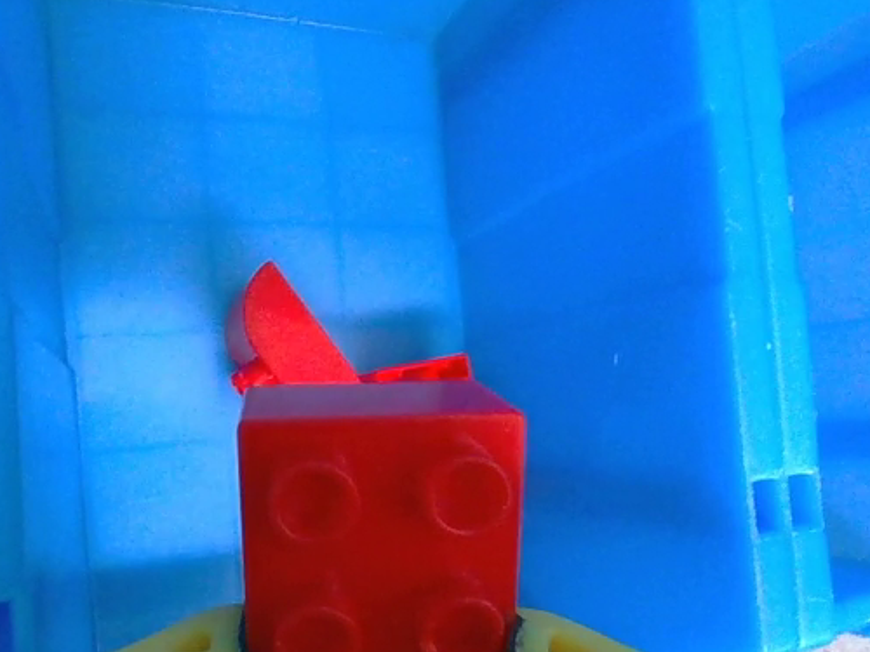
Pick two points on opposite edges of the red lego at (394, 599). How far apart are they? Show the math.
True size ≈ 3.0 cm
Edges: (246, 599), (515, 599)
Size in the image = 515 − 246 = 269 px
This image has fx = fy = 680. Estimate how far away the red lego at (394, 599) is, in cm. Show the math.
Distance from the camera = focal length × true size / size in the image = 680 × 3.0 / 269 = 7.6 cm
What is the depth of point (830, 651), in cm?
30.1
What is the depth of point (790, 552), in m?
0.140
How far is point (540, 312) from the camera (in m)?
0.197
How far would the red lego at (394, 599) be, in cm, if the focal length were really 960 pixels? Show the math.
Distance from the camera = focal length × true size / size in the image = 960 × 3.0 / 269 = 10.7 cm
